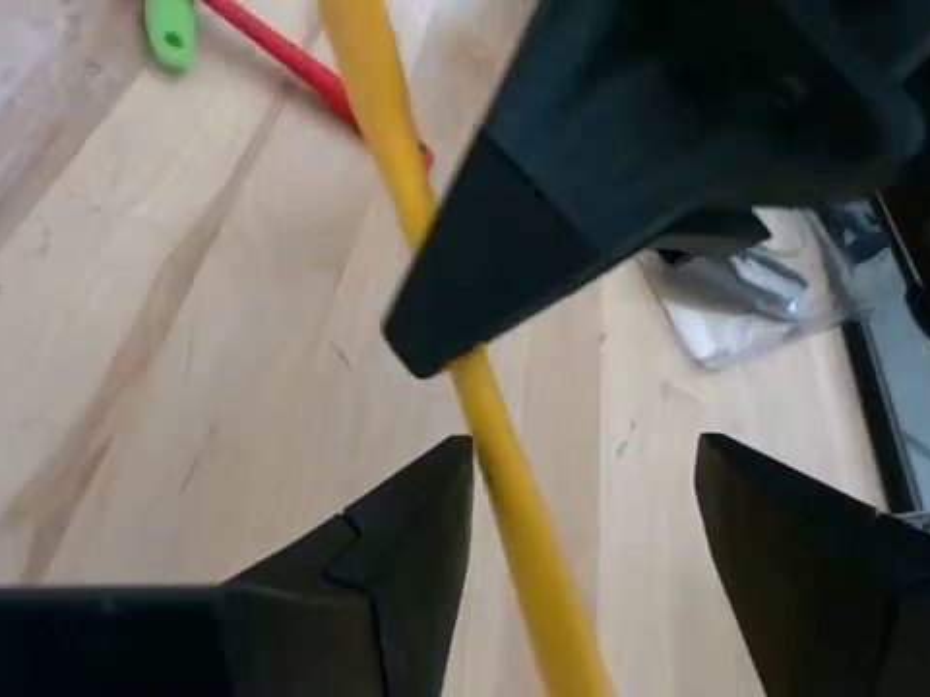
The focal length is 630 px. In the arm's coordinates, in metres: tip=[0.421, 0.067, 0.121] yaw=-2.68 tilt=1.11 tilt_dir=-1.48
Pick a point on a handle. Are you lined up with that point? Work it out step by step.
Handle: pixel (462, 388)
Spot straight below the gripper: (315, 607)
Error right in the image ≈ -0.021 m, after correcting for the viewing angle (in raw pixels, the point is right of the landing spot)
Error up in the image ≈ 0.009 m
Image right, in the arm's axes = (cos(yaw), sin(yaw)) = (cos(-2.68), sin(-2.68)) = (-0.895, -0.445)
Image up, in the arm's axes = (-sin(yaw), cos(yaw)) = (0.445, -0.895)
Move = error right · image right + error up · image up = -0.021 · (-0.895, -0.445) + 0.009 · (0.445, -0.895) = (0.023, 0.001) m
New position = tip + move = (0.421, 0.067) + (0.023, 0.001) = (0.444, 0.068) m
Length of the move = √(0.023² + 0.001²) = 0.023 m
Lined up (within 0.02 m)? 0.023 ≥ 0.02, so no
